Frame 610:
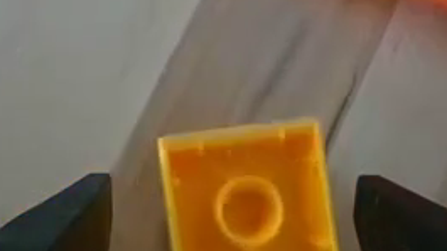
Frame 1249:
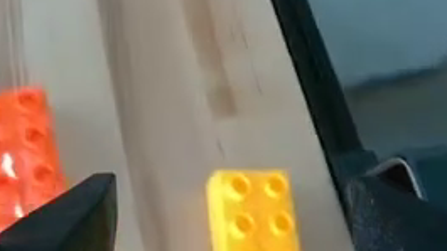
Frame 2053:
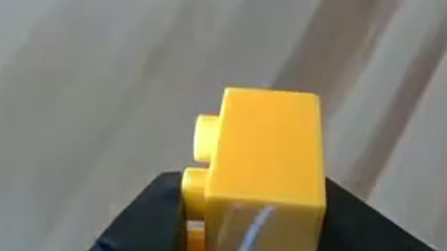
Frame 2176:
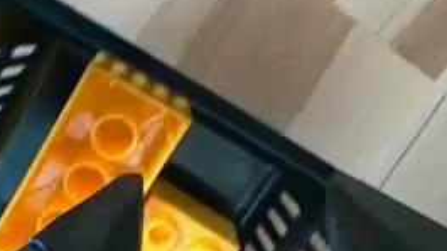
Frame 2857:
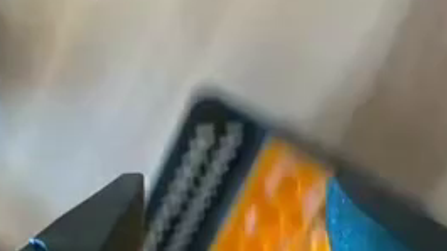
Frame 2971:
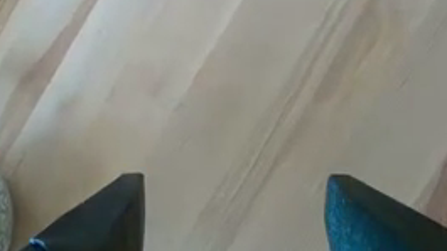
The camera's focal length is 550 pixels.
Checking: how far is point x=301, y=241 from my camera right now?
approx. 28.6cm
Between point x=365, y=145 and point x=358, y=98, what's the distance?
approx. 2.4cm
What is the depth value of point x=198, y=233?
approx. 30.6cm
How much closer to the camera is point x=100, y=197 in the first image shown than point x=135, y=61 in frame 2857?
18.8cm
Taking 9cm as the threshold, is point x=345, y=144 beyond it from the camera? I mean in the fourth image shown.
yep
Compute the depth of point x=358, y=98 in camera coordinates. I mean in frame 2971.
approx. 28.4cm
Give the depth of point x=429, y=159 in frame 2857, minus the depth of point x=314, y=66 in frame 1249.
-5.7cm
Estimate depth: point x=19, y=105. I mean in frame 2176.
approx. 16.7cm
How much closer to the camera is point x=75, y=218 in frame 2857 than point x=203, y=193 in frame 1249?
16.2cm
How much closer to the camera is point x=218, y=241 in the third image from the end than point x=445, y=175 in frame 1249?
5.1cm
